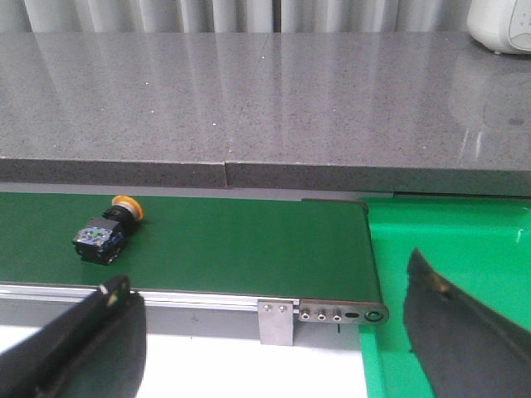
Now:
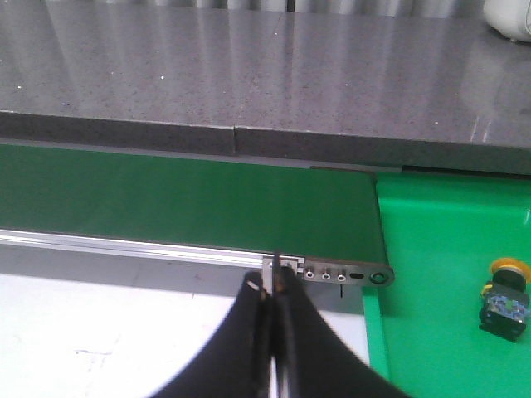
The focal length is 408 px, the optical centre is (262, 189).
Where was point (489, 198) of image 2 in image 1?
[481, 219]
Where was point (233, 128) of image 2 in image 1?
[224, 163]
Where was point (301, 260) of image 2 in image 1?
[296, 302]
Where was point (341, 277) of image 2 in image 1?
[336, 317]
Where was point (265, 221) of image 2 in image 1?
[259, 261]
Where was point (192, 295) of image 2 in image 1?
[191, 338]
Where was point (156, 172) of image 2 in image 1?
[149, 213]
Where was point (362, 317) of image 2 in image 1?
[360, 354]
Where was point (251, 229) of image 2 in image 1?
[246, 270]
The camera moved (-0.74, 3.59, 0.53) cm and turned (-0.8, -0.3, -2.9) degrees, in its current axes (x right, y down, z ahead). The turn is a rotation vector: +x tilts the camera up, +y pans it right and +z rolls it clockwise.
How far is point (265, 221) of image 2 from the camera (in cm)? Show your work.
Same point in image 1: (259, 261)
Lens distortion: small
With the camera's turn undone = (259, 261) rotated by (0.8, 0.3, 2.9) degrees = (258, 255)
Shift in y = 255 - 221 = 34 px
Pixels from centre = 255 - 189 = 66 px
Depth = (focal length × move down - pixels from centre × move ahead) / shift = (408 × 3.59 - 66 × 0.53) / 34 = (1464.72 - 34.98) / 34 = 1429.74 / 34 = 42.1 cm
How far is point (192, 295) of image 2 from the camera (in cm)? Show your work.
Same point in image 1: (191, 338)
Lens distortion: small
With the camera's turn undone = (191, 338) rotated by (0.8, 0.3, 2.9) degrees = (186, 328)
Shift in y = 328 - 295 = 33 px
Pixels from centre = 328 - 189 = 139 px
Depth = (focal length × move down - pixels from centre × move ahead) / shift = (408 × 3.59 - 139 × 0.53) / 33 = (1464.72 - 73.67) / 33 = 1391.05 / 33 = 42.2 cm
